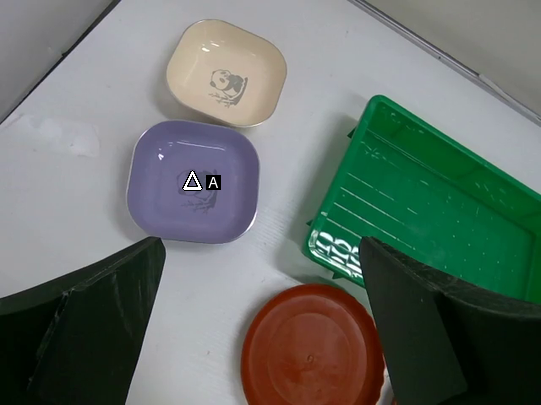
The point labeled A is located 27.4 cm from the end effector's fingertips.
